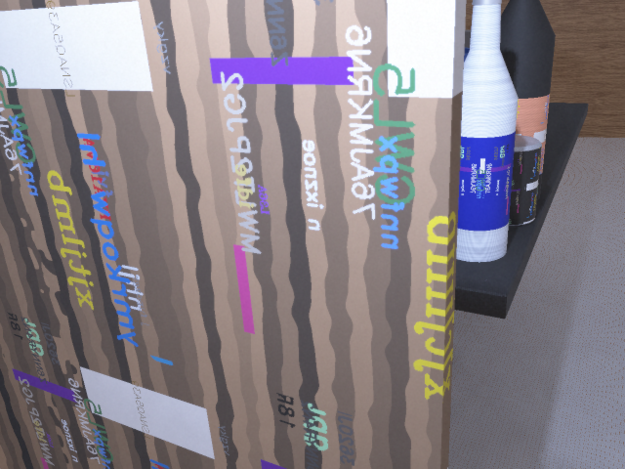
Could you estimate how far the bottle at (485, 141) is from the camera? Around 62.3 centimeters.
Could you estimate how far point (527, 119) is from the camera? Around 79.5 centimeters.
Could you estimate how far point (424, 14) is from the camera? Around 26.5 centimeters.
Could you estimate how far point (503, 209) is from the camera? Around 66.1 centimeters.
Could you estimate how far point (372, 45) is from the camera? Around 28.2 centimeters.
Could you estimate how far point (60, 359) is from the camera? Around 53.1 centimeters.
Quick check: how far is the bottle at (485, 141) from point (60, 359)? Around 48.4 centimeters.
